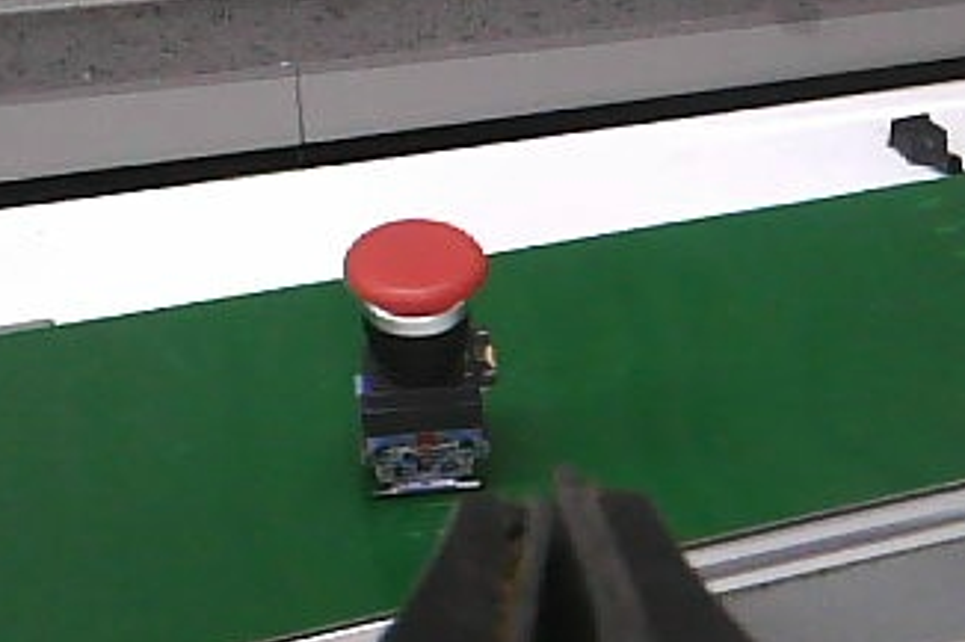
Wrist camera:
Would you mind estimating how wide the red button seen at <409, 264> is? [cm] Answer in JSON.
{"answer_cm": 4}
